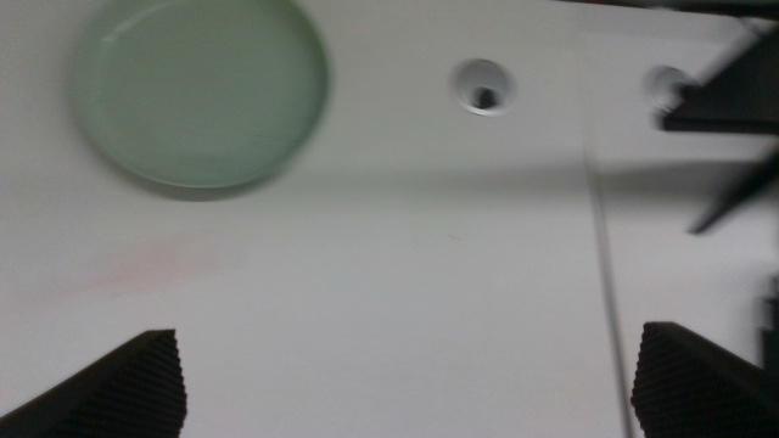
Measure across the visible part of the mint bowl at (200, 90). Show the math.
Physical size ≈ 19.0 cm
Opposite edges: (69, 95), (326, 95)
Apparent size = 326 − 69 = 257 px
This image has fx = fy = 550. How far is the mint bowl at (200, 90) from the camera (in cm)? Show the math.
Depth = focal length × physical size / apparent size = 550 × 19.0 / 257 = 40.7 cm
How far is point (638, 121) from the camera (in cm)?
51.1
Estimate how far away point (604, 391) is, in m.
0.418
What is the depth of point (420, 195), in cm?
44.0
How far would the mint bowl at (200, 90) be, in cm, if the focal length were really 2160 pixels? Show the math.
Depth = focal length × physical size / apparent size = 2160 × 19.0 / 257 = 159.7 cm
